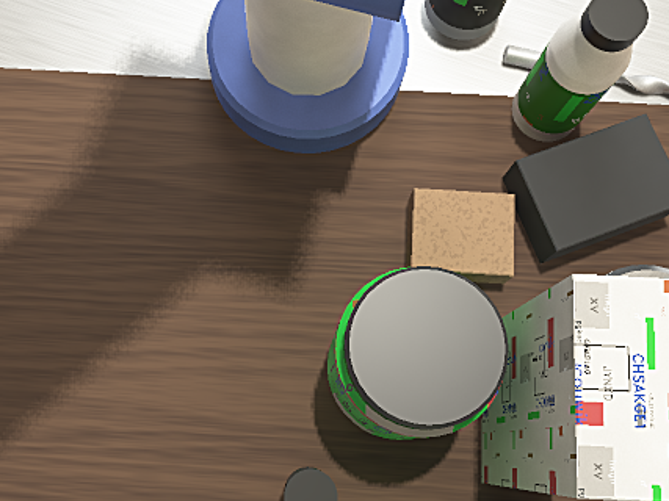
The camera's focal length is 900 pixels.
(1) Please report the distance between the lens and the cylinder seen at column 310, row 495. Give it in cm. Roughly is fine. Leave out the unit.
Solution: 46
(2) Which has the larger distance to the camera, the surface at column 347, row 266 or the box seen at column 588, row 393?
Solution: surface at column 347, row 266
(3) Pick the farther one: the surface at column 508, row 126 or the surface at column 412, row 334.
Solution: surface at column 508, row 126
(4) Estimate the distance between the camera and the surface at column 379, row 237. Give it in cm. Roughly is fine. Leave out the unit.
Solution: 57
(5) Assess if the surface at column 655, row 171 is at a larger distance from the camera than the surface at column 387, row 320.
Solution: Yes.
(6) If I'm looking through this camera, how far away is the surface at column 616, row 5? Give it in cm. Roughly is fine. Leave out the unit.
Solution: 46
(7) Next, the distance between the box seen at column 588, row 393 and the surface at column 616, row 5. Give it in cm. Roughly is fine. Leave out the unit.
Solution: 21
